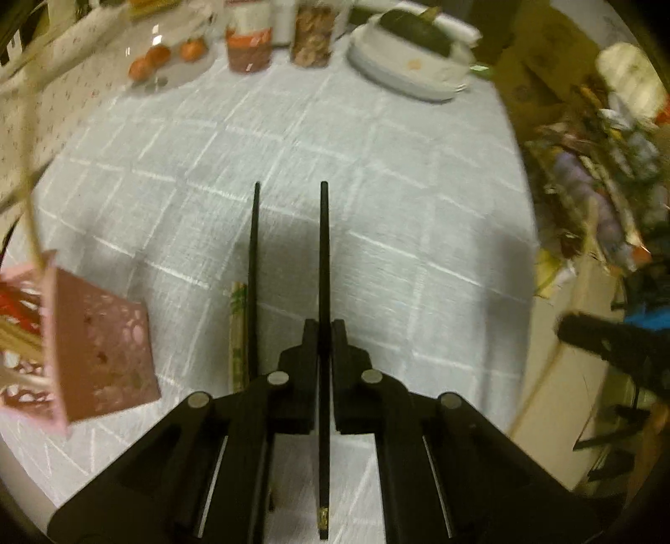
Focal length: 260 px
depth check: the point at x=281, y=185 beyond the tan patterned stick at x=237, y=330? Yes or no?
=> yes
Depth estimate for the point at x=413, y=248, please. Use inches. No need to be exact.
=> 8 inches
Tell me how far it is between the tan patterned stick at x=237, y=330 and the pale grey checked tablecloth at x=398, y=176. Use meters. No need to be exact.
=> 0.18 meters
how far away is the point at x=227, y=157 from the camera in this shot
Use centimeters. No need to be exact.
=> 20 centimeters
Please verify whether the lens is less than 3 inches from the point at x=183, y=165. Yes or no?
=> no
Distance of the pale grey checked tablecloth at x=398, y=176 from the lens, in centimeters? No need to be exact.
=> 22 centimeters
